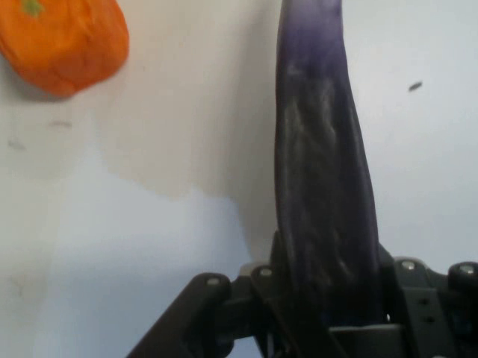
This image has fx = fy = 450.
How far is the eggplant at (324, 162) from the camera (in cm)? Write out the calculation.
True size ≈ 3.2 cm
Edge pixels: (274, 168), (365, 158)
Apparent size = √((365 - 274)² + (168 - 158)²) = 92 px
Distance = focal length × true size / apparent size = 450 × 3.2 / 92 = 15.7 cm
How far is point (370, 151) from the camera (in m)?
0.25
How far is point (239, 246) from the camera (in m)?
0.24
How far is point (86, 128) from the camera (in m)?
0.24
